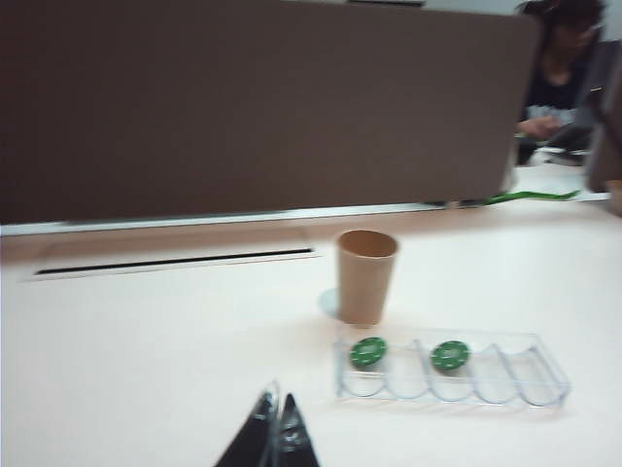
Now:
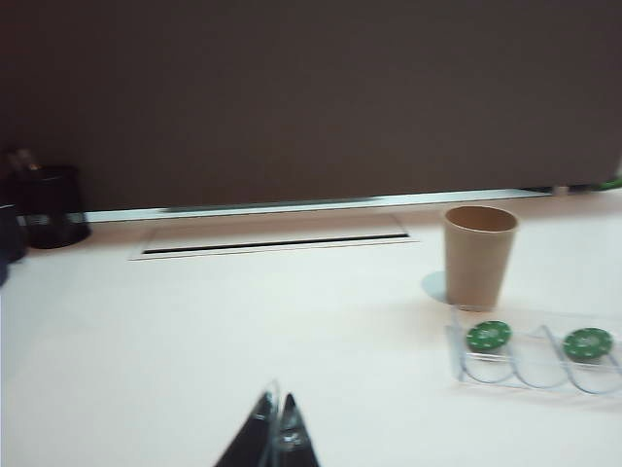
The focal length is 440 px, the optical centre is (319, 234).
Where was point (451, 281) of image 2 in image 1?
[343, 299]
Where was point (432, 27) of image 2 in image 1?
[333, 54]
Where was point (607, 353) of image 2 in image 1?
[464, 364]
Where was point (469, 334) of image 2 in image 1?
[353, 350]
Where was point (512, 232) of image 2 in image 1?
[393, 256]
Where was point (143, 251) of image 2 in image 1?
[38, 271]
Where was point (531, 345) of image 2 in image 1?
[404, 358]
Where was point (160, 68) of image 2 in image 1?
[55, 80]
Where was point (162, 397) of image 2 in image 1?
[50, 431]
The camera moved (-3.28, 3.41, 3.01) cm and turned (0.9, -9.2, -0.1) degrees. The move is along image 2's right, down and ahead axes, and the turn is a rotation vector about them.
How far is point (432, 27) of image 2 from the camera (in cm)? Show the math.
In image 1: (333, 54)
Lens distortion: small
Corrected for the turn = (333, 54) rotated by (-0.9, 9.2, 0.1) degrees = (405, 59)
Disparity in y = 59 - 27 = 32 px
Pixels from centre = 59 - 234 = -175 px
Depth = (focal length * move down - pixels from centre * move ahead) / disparity = (440 * 3.41 - (-175) * 3.01) / 32 = (1500.4 - (-526.75)) / 32 = 2027.15 / 32 = 63.3 cm
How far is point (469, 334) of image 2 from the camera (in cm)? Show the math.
In image 1: (353, 350)
Lens distortion: small
Corrected for the turn = (353, 350) rotated by (-0.9, 9.2, 0.1) degrees = (426, 361)
Disparity in x = 426 - 469 = -43 px
Pixels from centre = 426 - 319 = 107 px
Depth = (focal length * move right - pixels from centre * move ahead) / disparity = (440 * (-3.28) - 107 * 3.01) / (-43) = (-1443.2 - 322.07) / (-43) = -1765.27 / (-43) = 41.1 cm
